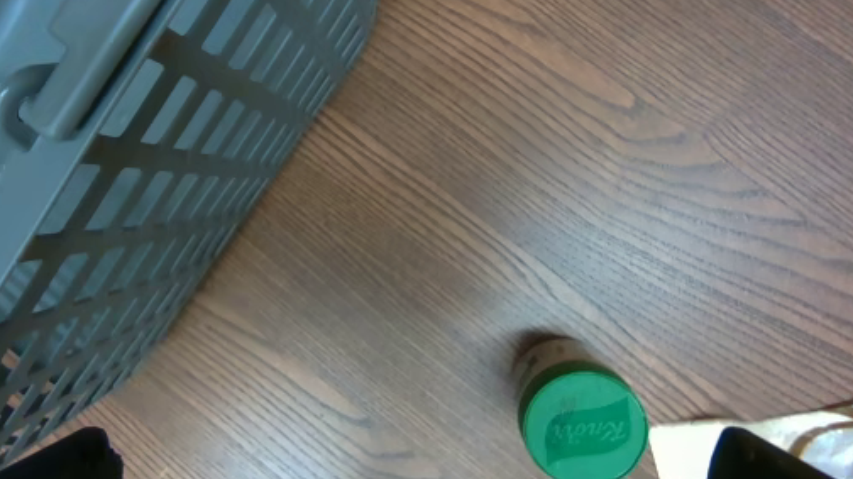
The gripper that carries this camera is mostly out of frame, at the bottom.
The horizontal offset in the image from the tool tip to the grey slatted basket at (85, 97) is 3 inches to the left.
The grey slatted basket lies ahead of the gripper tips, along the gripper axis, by 3 inches.
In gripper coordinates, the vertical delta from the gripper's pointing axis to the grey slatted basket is 2 inches up.
